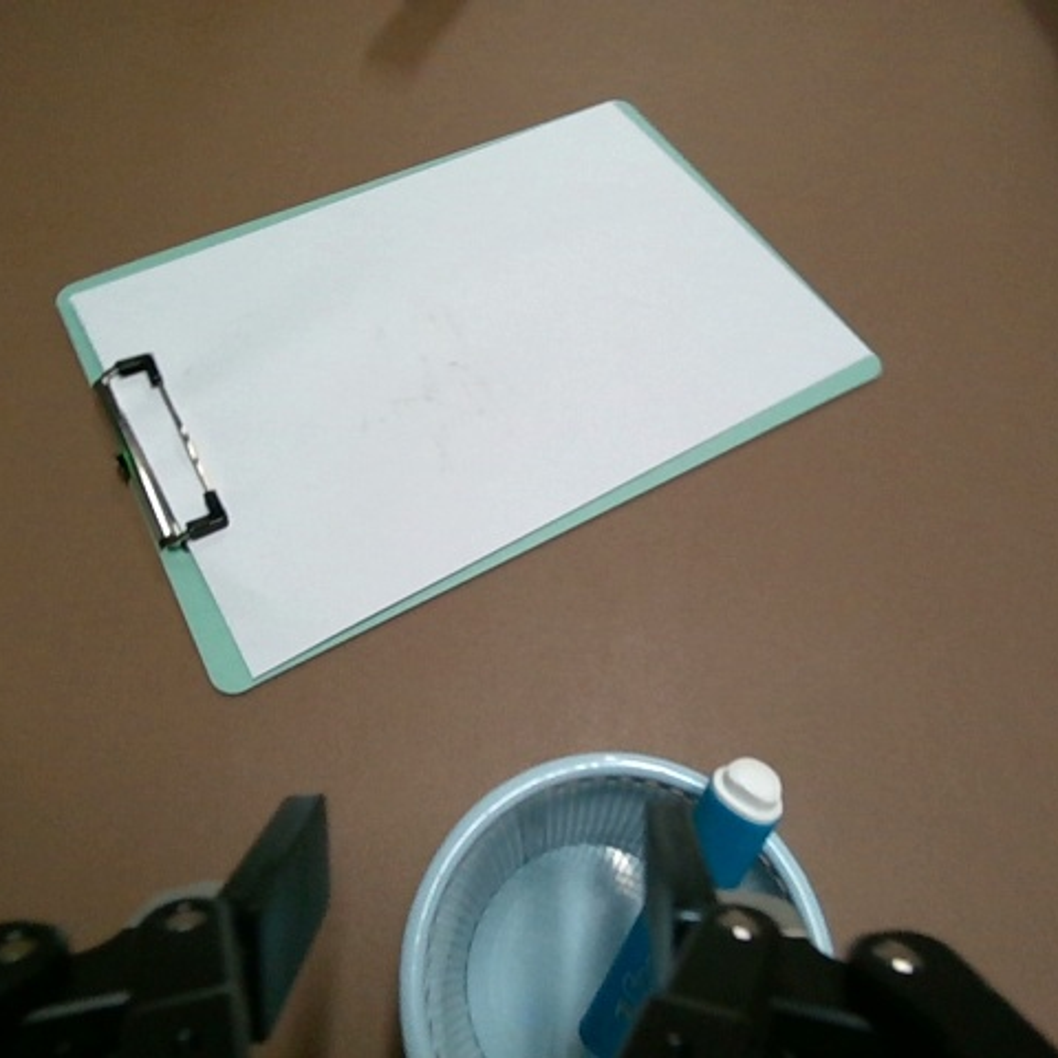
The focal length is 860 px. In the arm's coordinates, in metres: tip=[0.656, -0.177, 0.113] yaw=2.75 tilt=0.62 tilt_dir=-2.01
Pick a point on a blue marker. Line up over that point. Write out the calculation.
Blue marker: pixel (732, 838)
Where the gripper would land: (497, 883)
Error right in the picture ≈ 0.046 m
Error up in the picture ≈ -0.002 m
Picture right, in the arm's axes = (cos(yaw), sin(yaw)) = (cos(2.75), sin(2.75)) = (-0.924, 0.382)
Picture up, in the arm's axes = (-sin(yaw), cos(yaw)) = (-0.382, -0.924)
Move = error right × picture right + error up × picture up = 0.046 × (-0.924, 0.382) + (-0.002) × (-0.382, -0.924) = (-0.042, 0.019) m
New position = tip + move = (0.656, -0.177) + (-0.042, 0.019) = (0.614, -0.158) m
Distance to move = √((-0.042)² + 0.019²) = 0.046 m
Lined up before the move (within 0.02 m)? 0.046 ≥ 0.02, so no
